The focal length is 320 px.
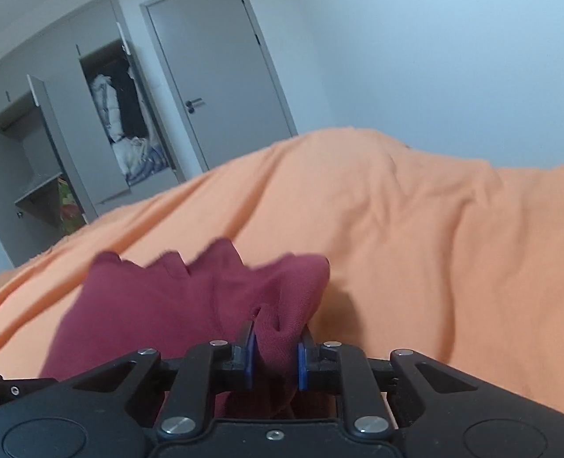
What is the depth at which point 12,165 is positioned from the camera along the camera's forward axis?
8.434ft

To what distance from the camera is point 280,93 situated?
272.9 centimetres

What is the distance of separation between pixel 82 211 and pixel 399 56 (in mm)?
2474

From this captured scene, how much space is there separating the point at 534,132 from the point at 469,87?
387 mm

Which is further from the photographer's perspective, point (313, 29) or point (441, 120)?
point (313, 29)

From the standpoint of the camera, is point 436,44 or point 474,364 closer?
point 474,364

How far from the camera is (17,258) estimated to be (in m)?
2.323

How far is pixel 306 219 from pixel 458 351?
24.4 centimetres

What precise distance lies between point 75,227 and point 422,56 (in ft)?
10.400

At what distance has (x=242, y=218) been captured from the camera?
0.486 metres

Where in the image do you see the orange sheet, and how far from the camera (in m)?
(448, 233), 0.260 m

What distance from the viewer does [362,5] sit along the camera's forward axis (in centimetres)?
164.6

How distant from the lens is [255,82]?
2659 millimetres

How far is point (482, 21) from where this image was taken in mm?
961

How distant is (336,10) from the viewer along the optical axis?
1.910 meters

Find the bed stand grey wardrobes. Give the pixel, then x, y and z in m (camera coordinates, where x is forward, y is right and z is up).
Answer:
(64, 132), at (2.385, -1.887, 0.871)

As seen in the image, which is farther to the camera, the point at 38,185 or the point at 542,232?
the point at 38,185

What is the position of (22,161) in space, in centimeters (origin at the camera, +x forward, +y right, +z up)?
(275.1, -279.3, 78.0)

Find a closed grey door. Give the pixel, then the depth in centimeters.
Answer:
(223,71), 256.8 centimeters

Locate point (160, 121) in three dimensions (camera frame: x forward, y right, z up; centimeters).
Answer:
(258.3, -101.1, 91.7)
